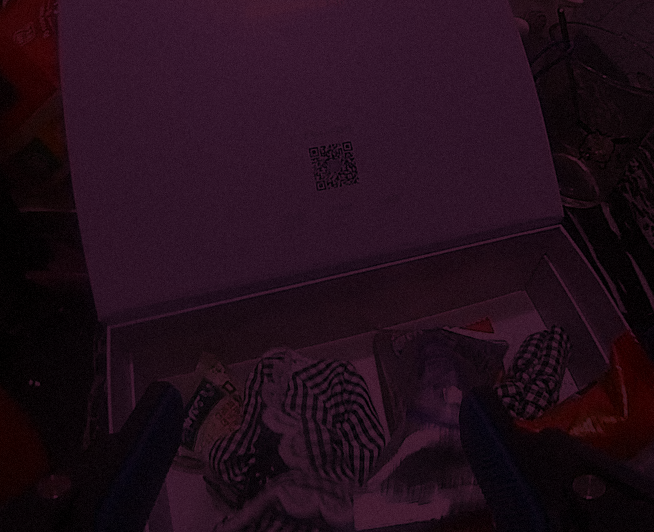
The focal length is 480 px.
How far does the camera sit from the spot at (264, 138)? 19.3 cm
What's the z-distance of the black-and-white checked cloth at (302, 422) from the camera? 15.1 cm
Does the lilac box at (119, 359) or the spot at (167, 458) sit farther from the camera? the lilac box at (119, 359)
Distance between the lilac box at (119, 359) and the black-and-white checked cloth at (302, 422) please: 9.0 cm
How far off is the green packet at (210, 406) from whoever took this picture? 20.7 cm
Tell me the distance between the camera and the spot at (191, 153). 18.8 cm
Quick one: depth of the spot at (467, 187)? 20.8 cm
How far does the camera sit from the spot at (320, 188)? 19.7 cm
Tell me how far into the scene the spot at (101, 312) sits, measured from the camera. 18.5 cm
